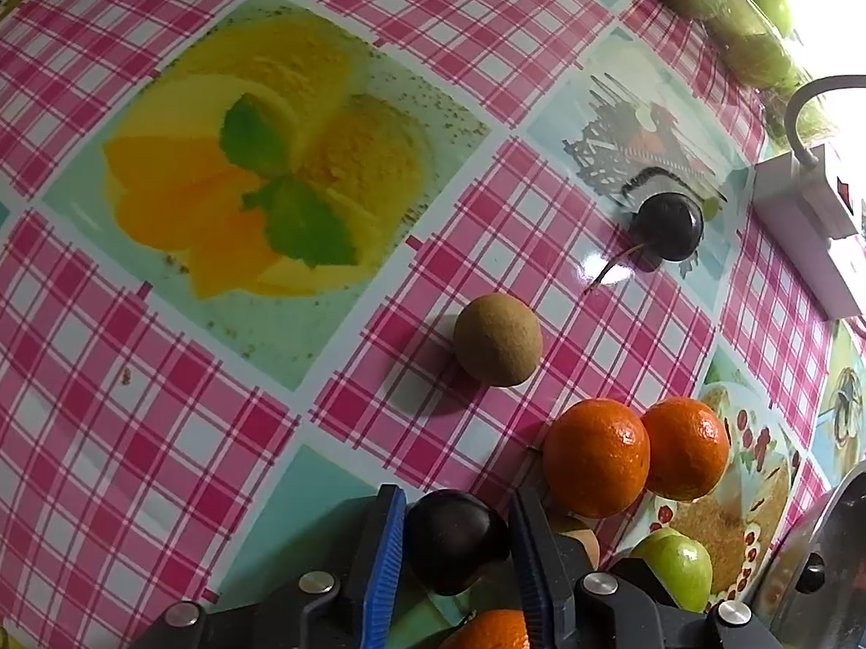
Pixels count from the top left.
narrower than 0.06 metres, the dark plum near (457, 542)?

Yes.

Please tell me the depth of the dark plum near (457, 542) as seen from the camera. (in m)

0.109 metres.

